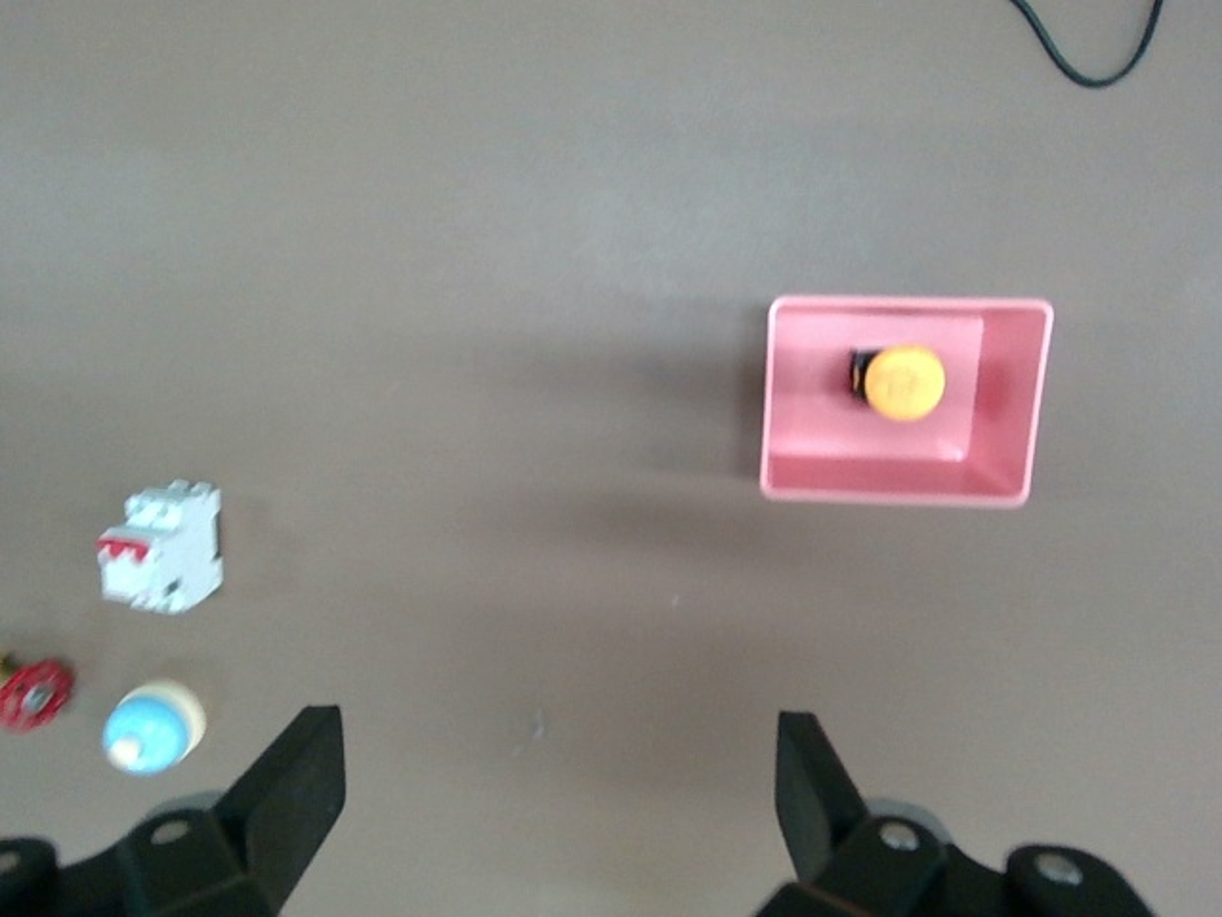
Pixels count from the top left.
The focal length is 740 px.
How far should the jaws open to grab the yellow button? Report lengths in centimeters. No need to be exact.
4

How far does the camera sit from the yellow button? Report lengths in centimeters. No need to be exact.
38

